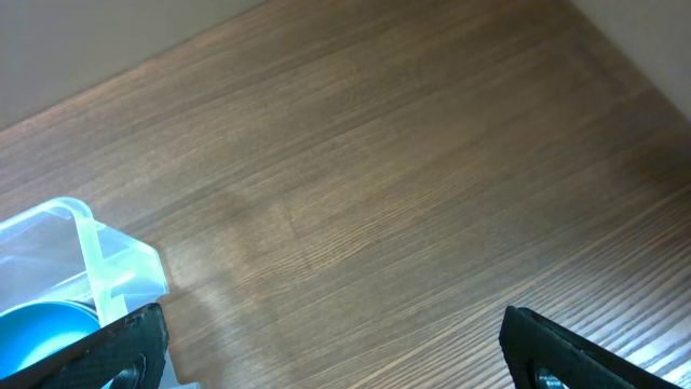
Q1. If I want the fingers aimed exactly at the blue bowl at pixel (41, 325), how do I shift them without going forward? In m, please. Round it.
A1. left 0.30 m; down 0.20 m

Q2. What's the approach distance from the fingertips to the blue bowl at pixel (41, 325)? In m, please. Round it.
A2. 0.19 m

